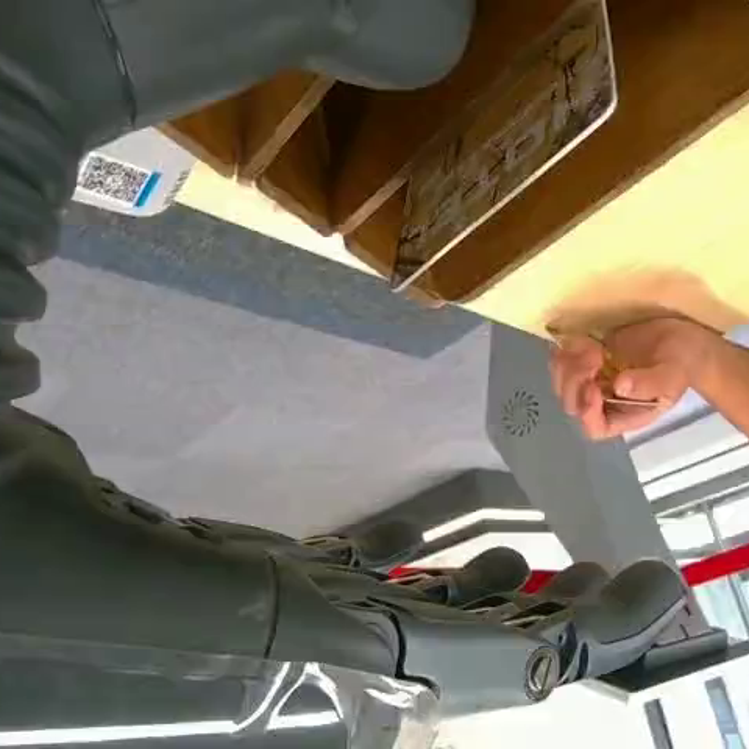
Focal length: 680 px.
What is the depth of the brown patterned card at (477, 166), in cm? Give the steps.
True size: about 5.4 cm
Endpoints: (398, 241), (610, 41)
Size in the image = sqrt((610 - 398)^2 + (241 - 41)^2) = 291 px
Distance = focal length * true size / size in the image = 680 * 5.4 / 291 = 12.6 cm
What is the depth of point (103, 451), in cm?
236.6
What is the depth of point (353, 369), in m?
2.185
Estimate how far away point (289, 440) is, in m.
2.608
